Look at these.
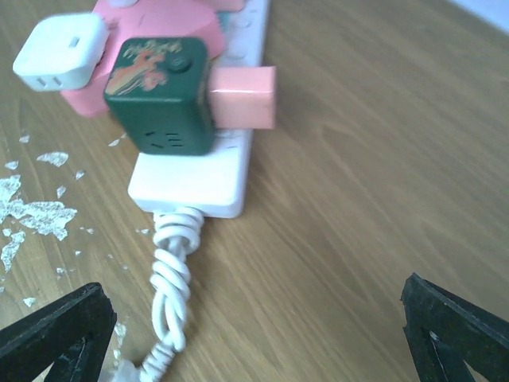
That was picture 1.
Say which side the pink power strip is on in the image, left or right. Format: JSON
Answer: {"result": "left"}
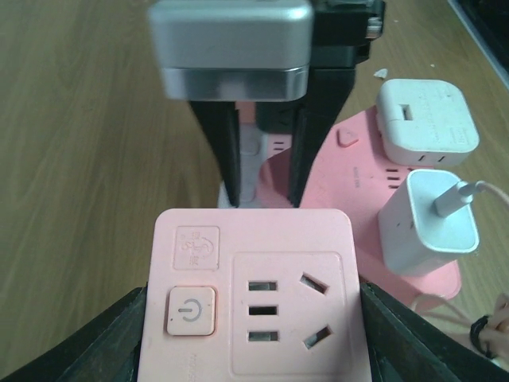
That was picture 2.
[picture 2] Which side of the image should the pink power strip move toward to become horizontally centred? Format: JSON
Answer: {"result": "left"}
